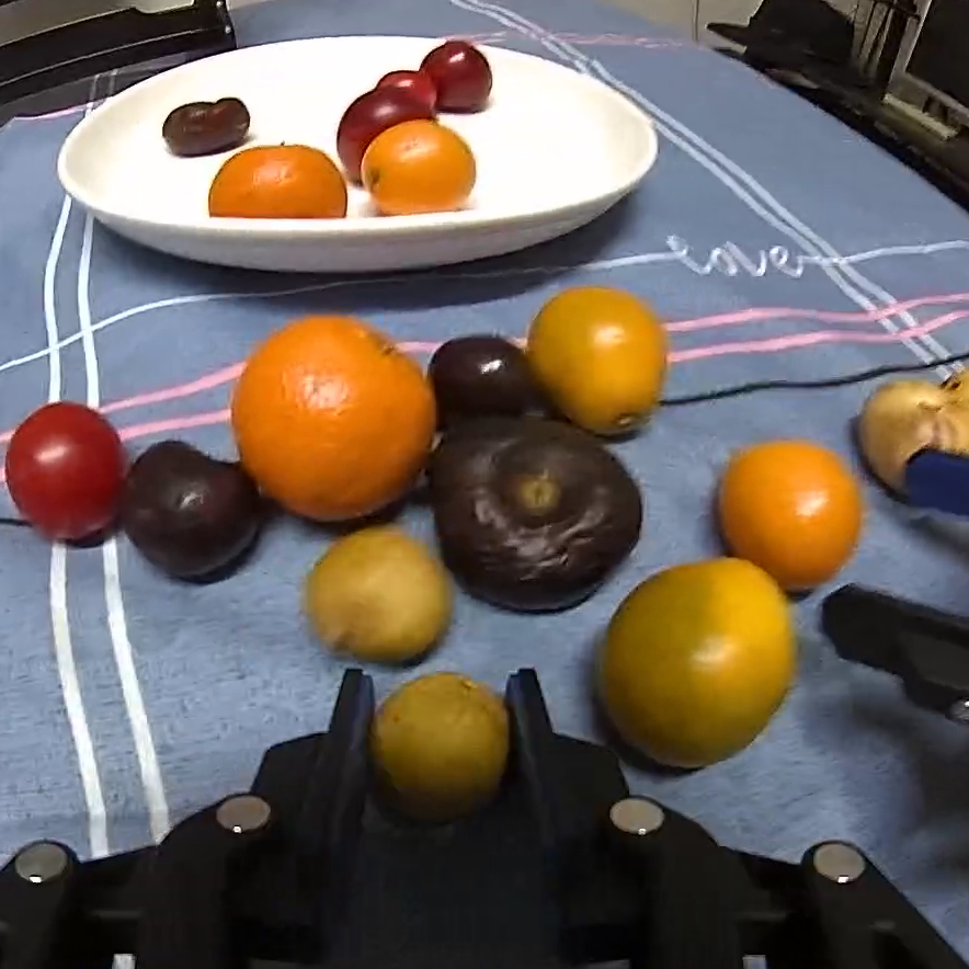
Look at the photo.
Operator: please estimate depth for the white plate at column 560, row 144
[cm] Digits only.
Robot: 28.2
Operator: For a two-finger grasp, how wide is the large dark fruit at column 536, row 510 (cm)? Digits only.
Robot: 4.5
